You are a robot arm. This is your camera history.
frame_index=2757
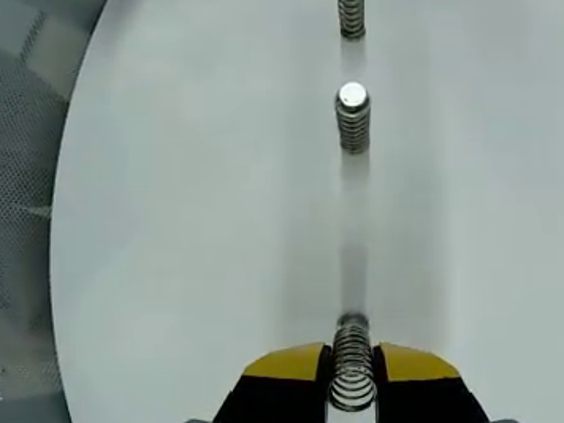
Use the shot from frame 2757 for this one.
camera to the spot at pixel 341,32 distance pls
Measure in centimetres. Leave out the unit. 19.6
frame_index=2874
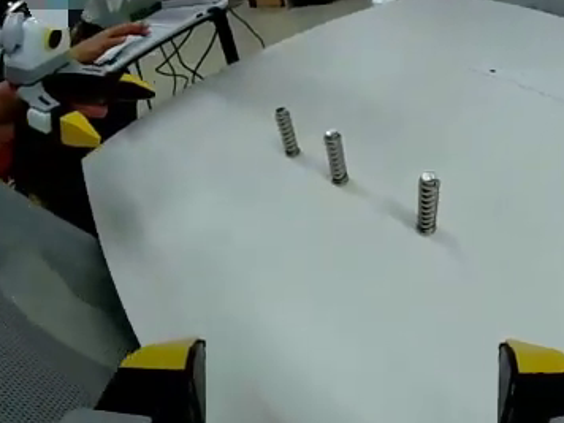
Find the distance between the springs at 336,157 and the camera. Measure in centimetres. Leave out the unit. 30.5
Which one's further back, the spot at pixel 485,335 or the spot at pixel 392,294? spot at pixel 392,294
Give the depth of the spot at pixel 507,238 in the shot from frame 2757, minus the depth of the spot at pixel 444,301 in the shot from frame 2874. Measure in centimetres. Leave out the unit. -5.5
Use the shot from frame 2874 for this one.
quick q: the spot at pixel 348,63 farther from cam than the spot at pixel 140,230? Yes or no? yes
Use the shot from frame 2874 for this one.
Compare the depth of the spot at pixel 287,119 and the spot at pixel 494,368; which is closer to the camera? spot at pixel 494,368
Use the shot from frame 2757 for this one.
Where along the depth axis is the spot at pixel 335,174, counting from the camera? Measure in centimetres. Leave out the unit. 18.6
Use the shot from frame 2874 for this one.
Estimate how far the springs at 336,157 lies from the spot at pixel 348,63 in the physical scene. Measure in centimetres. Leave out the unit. 32.2
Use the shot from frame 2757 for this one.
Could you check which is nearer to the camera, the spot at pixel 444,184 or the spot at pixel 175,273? spot at pixel 444,184
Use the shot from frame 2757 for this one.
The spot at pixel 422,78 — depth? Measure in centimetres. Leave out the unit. 18.2
